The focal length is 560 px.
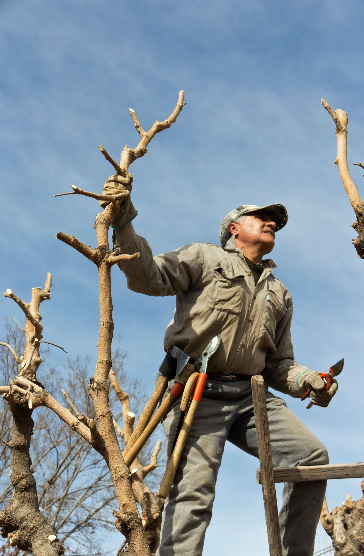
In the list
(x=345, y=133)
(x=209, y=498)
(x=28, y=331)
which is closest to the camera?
(x=209, y=498)

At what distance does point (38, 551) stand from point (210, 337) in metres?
2.17

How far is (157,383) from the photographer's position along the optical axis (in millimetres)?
3936

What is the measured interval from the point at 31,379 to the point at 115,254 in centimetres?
221

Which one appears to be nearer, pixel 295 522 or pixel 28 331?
pixel 295 522

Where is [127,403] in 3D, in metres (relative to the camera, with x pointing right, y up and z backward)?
(-0.67, -1.54, -6.84)

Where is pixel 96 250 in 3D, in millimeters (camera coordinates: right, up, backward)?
(-515, 166, -3352)

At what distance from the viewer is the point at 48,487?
1440 cm

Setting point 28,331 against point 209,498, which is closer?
point 209,498

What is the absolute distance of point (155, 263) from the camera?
3.62m

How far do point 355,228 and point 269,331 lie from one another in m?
1.04

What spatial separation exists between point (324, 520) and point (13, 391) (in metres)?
4.27

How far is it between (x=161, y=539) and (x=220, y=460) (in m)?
0.64

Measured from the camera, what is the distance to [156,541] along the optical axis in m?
5.32

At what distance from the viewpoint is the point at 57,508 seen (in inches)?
572

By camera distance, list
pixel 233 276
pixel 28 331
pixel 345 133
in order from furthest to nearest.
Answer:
pixel 28 331 > pixel 345 133 > pixel 233 276

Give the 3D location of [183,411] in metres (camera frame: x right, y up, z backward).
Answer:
(0.01, -0.88, -3.66)

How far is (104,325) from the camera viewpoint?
3301 millimetres

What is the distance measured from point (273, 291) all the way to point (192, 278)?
0.66m

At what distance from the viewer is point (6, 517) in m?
4.46

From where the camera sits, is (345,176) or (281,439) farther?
(345,176)

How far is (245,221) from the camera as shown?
14.7ft

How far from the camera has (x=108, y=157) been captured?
3268 millimetres
